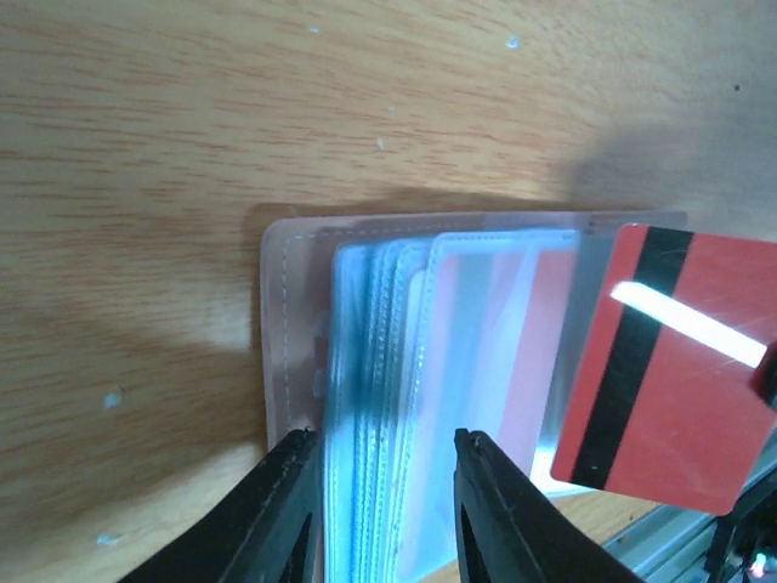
Q: Is the red card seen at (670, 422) rightward of where the gripper currently is? (yes/no)
A: Yes.
